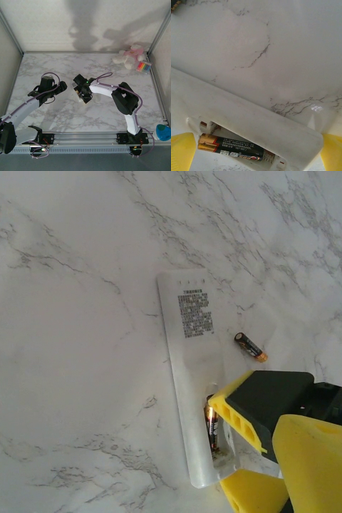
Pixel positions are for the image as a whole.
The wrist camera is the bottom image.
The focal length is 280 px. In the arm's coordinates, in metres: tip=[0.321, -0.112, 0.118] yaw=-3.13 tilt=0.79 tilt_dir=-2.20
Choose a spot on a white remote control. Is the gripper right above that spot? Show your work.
White remote control: at (190, 338)
Where the gripper would land: (53, 395)
Gap right in the picture ≈ 0.103 m
Gap up in the picture ≈ 0.043 m
Picture right, in the arm's axes = (cos(yaw), sin(yaw)) = (cos(-3.13), sin(-3.13)) = (-1.000, -0.012)
Picture up, in the arm's axes = (-sin(yaw), cos(yaw)) = (0.012, -1.000)
Move = gap right · picture right + gap up · picture up = 0.103 · (-1.000, -0.012) + 0.043 · (0.012, -1.000) = (-0.102, -0.044) m
Goal = tip + move = (0.321, -0.112) + (-0.102, -0.044) = (0.219, -0.156) m
Length of the move = √((-0.102)² + (-0.044)²) = 0.111 m
Lined up (within 0.02 m)? 0.111 ≥ 0.02, so no
